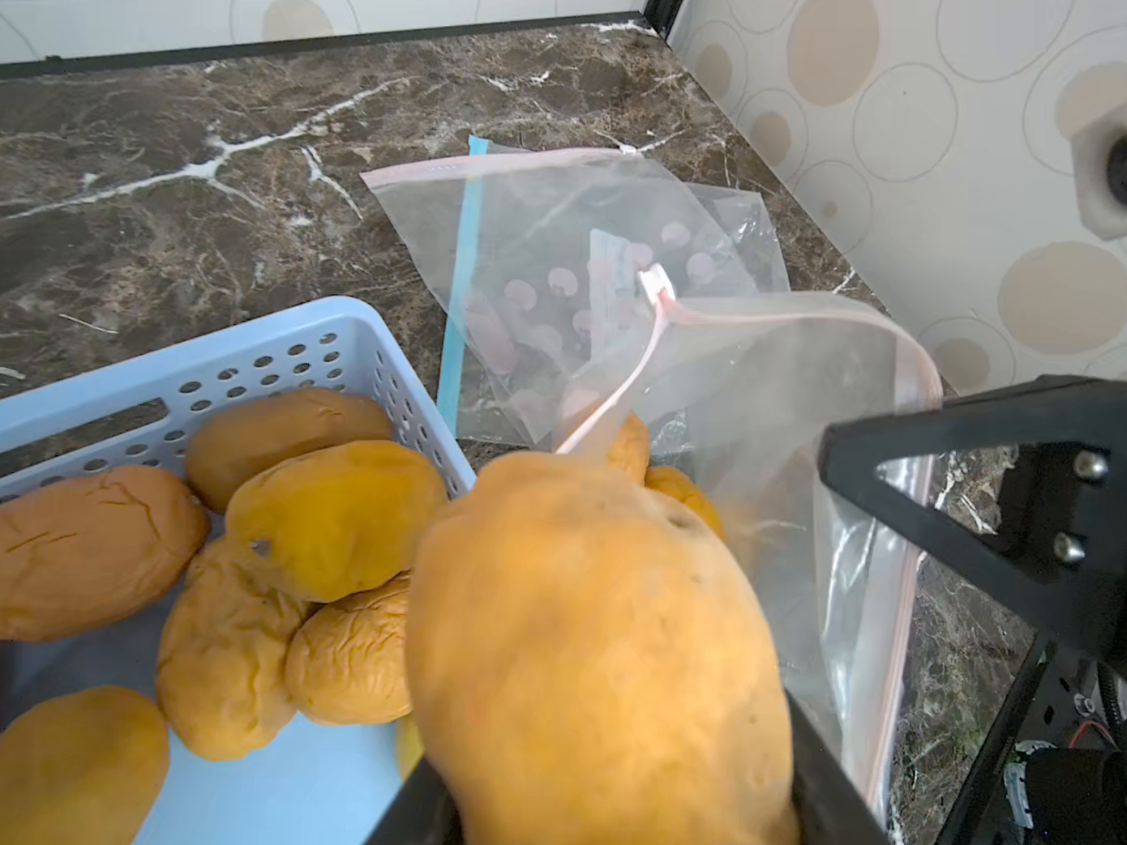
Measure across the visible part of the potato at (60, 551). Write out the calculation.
Actual size: about 5.6 cm
Edge pixels: (41, 489), (85, 629)
Size in the image = sqrt((85 - 41)^2 + (629 - 489)^2) = 147 px
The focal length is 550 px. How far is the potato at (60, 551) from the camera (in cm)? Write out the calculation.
Depth = focal length * actual size / size in the image = 550 * 5.6 / 147 = 21.0 cm
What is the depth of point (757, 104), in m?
0.67
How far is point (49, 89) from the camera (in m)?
0.35
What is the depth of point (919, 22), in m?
0.52
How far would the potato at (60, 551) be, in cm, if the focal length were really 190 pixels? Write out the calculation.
Depth = focal length * actual size / size in the image = 190 * 5.6 / 147 = 7.2 cm
